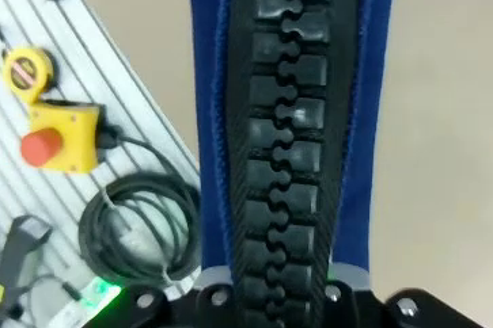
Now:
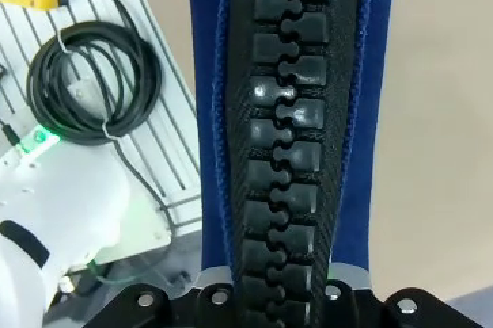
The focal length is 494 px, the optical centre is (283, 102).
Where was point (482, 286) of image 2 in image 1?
out of view
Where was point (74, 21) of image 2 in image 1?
[115, 175]
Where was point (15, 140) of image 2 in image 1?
[77, 295]
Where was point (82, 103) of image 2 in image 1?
[137, 253]
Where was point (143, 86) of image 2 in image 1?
[197, 230]
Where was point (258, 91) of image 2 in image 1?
moved
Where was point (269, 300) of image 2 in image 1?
on the gripper
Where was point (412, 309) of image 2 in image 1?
on the gripper
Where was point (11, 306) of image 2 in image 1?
out of view
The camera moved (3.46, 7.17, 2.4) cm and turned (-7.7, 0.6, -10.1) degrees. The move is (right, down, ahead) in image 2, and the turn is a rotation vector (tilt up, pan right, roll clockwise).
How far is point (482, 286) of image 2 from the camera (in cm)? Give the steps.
Same point in image 1: out of view, so can't triangulate
Depth by eye ≈ 46.5 cm
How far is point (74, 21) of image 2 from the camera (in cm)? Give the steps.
Same point in image 1: (115, 175)
Lens distortion: too large to triangulate
Depth by eye ≈ 55.1 cm
